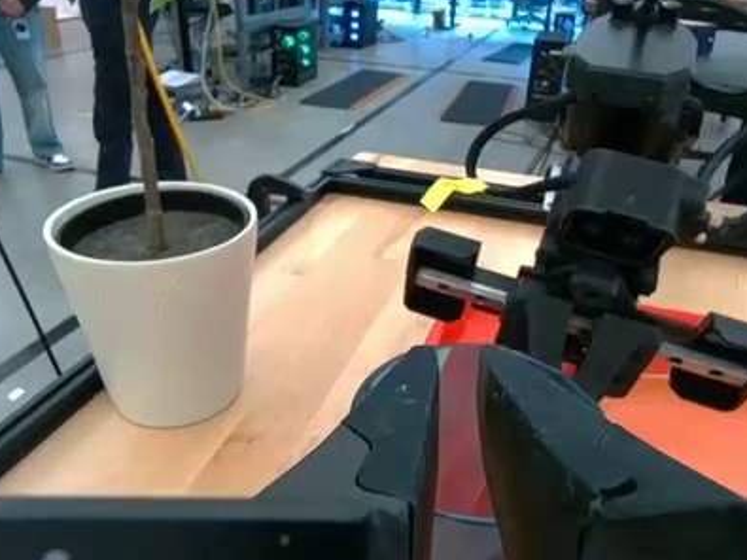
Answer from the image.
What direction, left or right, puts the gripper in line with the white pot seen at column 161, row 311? left
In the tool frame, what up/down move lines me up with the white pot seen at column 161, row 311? 92 mm down
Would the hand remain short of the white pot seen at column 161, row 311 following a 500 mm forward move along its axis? no
